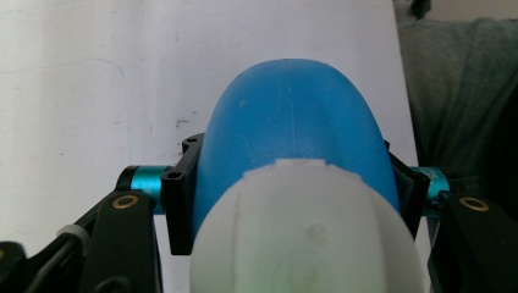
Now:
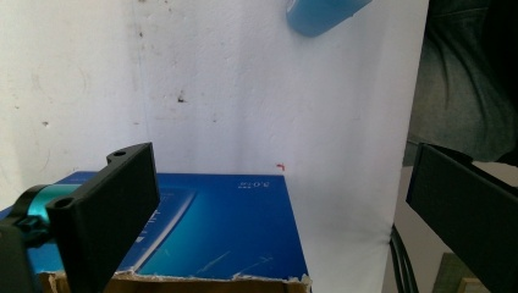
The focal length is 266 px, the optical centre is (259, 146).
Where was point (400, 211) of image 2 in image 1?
out of view
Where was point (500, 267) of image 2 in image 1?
on the gripper
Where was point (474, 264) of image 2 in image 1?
on the gripper
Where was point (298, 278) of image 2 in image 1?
out of view
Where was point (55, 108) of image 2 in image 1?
out of view
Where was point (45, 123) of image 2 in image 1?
out of view
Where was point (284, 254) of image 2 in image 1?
out of view
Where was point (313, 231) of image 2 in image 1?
out of view
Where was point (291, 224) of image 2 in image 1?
out of view
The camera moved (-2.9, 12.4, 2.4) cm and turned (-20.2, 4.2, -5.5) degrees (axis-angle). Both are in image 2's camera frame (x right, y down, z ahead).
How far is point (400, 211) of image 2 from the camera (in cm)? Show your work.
In image 1: out of view, so can't triangulate
Depth by eye ~ 109.8 cm
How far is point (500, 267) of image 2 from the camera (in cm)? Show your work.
In image 1: it moves with the camera, so can't triangulate
Depth by eye ~ 6.6 cm
